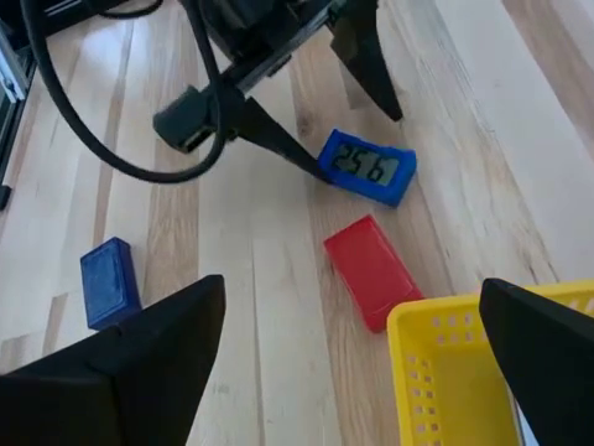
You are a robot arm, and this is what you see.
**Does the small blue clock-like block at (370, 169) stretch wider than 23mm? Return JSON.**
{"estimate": true}

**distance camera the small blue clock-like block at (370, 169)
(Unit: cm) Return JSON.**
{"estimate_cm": 26.2}

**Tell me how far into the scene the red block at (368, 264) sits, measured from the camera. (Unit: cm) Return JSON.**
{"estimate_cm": 23.3}

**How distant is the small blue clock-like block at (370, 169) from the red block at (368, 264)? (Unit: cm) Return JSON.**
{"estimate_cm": 6.6}

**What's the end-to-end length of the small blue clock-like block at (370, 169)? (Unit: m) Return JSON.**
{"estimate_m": 0.065}

